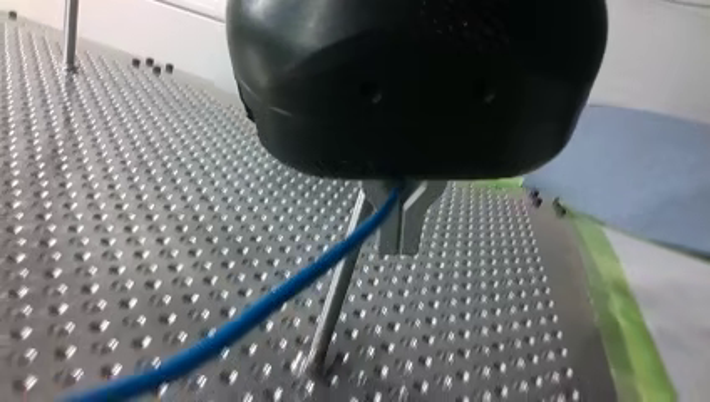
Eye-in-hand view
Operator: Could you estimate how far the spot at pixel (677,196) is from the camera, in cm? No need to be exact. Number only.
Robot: 73
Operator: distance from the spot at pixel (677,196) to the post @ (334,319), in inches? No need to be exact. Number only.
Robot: 27
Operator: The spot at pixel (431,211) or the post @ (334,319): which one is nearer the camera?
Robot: post @ (334,319)
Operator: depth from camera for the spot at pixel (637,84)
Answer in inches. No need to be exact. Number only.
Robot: 46
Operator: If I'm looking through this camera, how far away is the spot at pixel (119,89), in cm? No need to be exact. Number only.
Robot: 54
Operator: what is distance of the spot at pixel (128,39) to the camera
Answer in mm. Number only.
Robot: 1173
